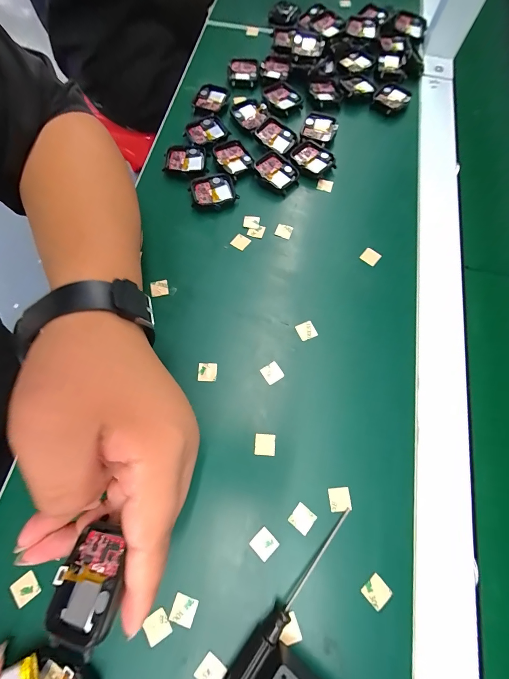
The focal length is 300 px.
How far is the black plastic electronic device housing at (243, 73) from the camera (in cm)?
37.0
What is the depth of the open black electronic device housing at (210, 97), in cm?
35.1
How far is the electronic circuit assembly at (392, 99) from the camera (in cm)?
35.8
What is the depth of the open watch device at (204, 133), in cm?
33.3
